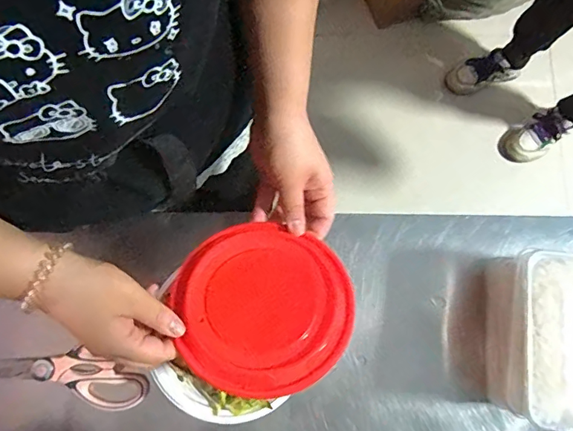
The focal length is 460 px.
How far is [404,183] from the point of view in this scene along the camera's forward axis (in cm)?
141.0

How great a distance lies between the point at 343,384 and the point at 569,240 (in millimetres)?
331

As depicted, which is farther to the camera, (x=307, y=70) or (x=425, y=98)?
(x=425, y=98)

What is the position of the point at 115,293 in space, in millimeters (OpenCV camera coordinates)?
(-139, 63, 378)

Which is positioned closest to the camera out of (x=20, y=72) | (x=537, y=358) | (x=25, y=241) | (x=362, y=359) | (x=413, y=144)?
(x=20, y=72)

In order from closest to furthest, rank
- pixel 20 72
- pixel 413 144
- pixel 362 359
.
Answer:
pixel 20 72, pixel 362 359, pixel 413 144

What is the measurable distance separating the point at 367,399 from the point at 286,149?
0.993 ft

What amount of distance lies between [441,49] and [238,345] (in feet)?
4.503

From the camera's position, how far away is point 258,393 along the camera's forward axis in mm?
383

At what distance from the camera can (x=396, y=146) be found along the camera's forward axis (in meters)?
1.444

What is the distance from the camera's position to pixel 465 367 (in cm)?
58.5

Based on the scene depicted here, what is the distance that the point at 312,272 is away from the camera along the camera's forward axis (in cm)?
44.0

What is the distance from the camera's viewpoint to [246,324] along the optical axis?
1.363ft

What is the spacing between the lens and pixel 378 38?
1537 millimetres

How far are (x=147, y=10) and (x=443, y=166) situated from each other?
1337 millimetres

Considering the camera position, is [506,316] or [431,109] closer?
[506,316]

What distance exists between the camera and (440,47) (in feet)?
4.887

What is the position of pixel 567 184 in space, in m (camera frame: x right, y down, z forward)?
(0.823, -0.089, 1.359)

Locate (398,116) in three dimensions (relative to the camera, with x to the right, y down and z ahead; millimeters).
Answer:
(354, -312, 1467)

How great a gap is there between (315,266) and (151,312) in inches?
6.08

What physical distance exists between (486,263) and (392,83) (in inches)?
43.16

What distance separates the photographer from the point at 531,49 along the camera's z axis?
1.358 meters

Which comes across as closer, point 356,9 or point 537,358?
point 537,358
